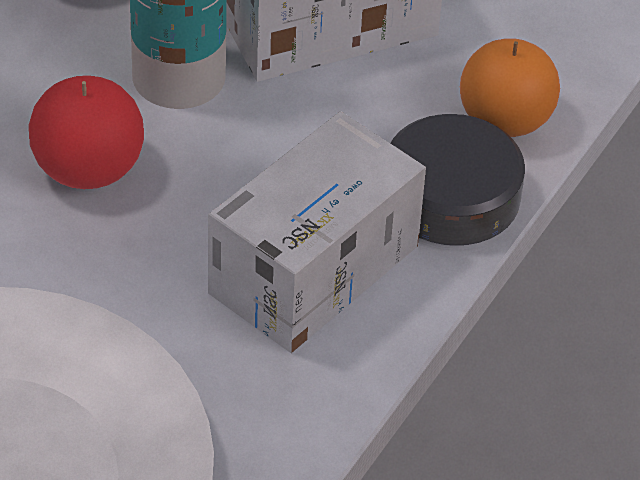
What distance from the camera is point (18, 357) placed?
1.394 m

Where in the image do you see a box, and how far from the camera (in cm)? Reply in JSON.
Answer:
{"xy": [314, 230], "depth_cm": 138.2}

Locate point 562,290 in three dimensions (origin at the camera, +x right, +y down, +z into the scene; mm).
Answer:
(257, 54, 2581)

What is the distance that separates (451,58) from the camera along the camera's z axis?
1.582m

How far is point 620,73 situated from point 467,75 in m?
0.123

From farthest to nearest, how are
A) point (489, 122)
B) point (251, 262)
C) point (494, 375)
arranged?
point (494, 375), point (489, 122), point (251, 262)

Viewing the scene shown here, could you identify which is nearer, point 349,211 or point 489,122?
point 349,211

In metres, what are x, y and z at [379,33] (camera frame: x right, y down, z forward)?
(0.038, -0.133, 1.571)

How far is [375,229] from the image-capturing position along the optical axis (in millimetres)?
1411

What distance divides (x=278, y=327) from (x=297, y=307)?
0.026 m

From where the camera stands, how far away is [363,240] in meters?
1.406

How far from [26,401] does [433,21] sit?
0.393 meters

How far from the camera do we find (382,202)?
4.590 feet

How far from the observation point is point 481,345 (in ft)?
8.291

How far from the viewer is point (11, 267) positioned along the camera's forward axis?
144.9cm

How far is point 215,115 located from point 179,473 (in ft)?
0.957

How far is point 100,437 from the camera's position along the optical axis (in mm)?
1363

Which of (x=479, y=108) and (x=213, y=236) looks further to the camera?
(x=479, y=108)
